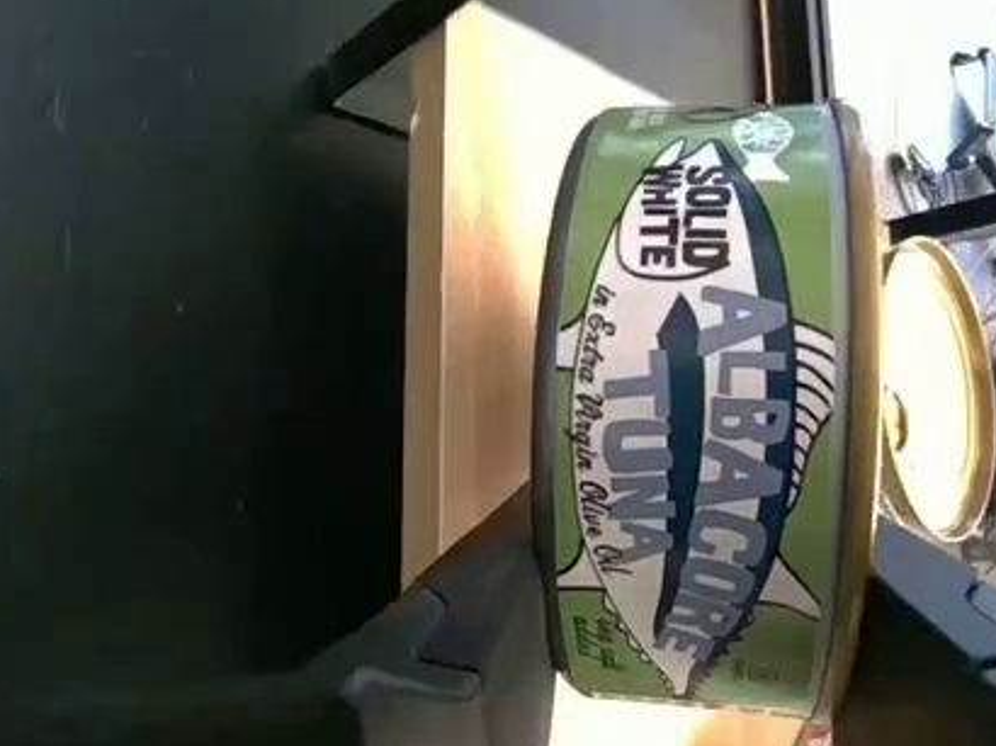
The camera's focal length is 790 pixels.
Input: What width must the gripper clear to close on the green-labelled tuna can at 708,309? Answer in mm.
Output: 32
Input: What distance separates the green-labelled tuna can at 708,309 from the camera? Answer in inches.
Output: 2.9
